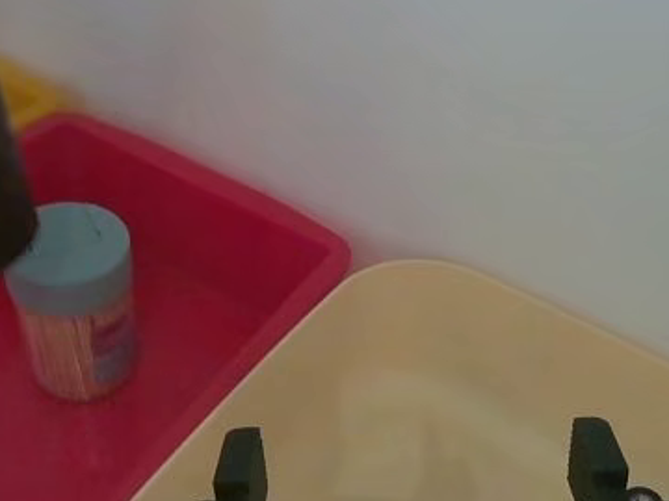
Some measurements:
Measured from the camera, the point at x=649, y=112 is 25 centimeters away.
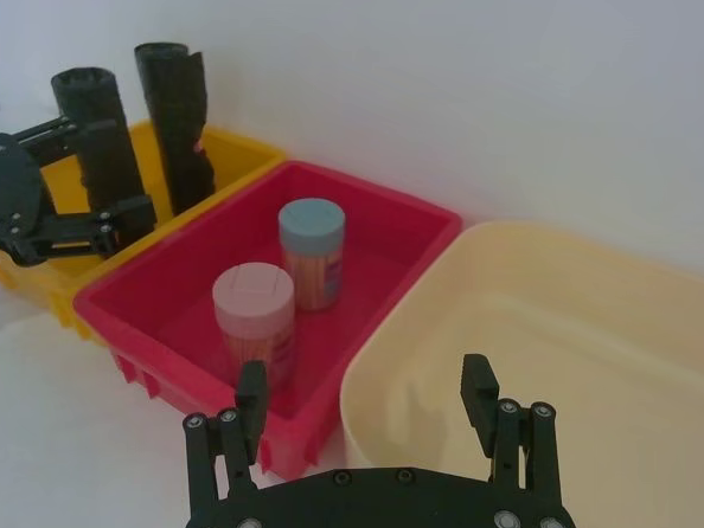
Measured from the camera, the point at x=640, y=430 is 31 centimeters away.
